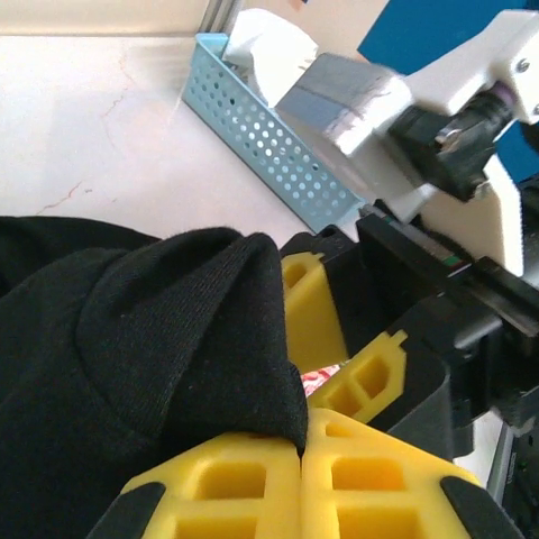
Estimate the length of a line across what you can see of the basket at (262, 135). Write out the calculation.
Physical size ≈ 27.0 cm
Edges: (193, 55), (336, 223)
Apparent size = √((336 − 193)² + (223 − 55)²) = 221 px
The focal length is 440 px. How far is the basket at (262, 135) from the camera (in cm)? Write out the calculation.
Depth = focal length × physical size ÷ apparent size = 440 × 27.0 ÷ 221 = 53.8 cm
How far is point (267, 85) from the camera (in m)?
0.534
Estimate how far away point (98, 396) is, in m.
0.080
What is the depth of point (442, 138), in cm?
10.4
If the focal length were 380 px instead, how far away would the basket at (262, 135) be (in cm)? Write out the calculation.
Depth = focal length × physical size ÷ apparent size = 380 × 27.0 ÷ 221 = 46.4 cm
